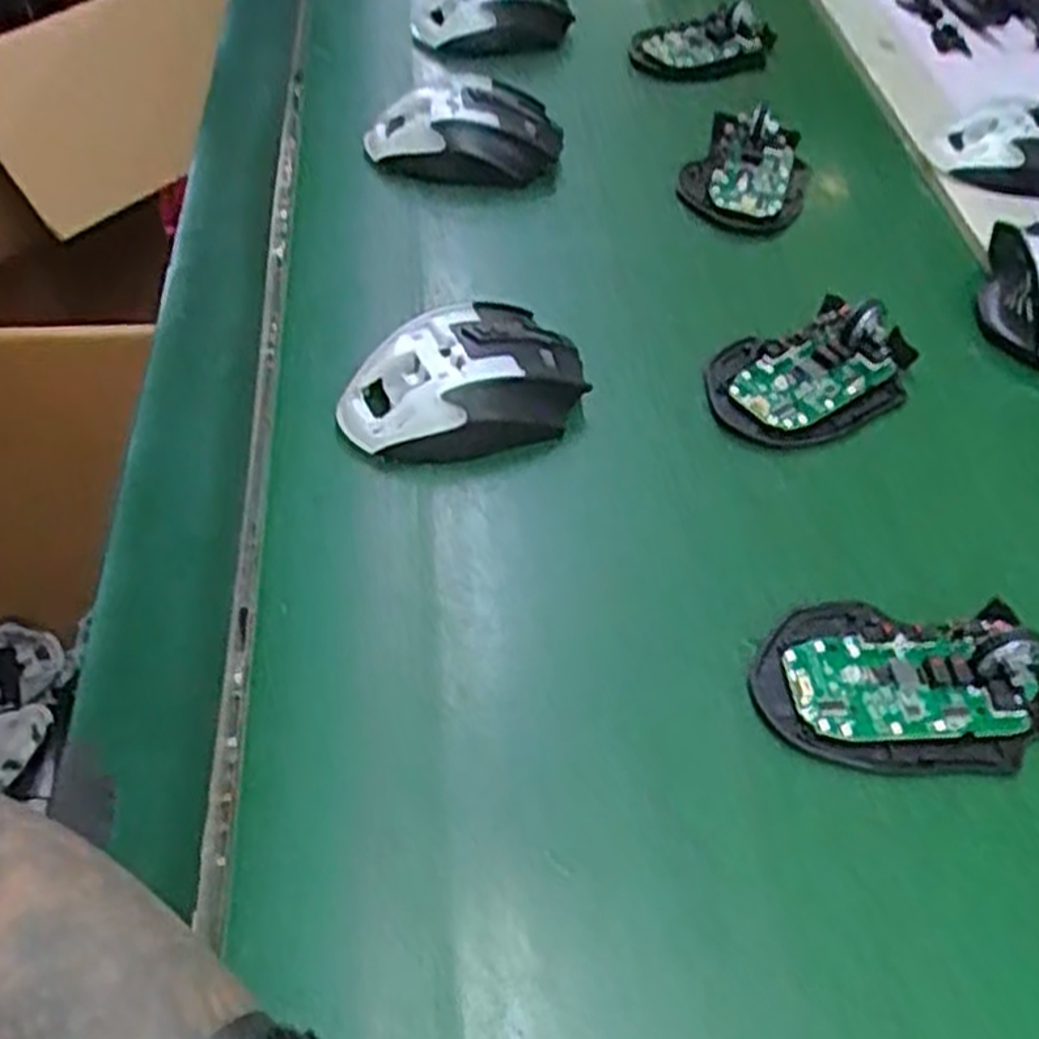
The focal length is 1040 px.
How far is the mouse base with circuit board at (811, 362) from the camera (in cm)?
51.4
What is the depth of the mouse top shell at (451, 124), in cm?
62.7
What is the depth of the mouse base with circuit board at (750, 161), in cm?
63.2
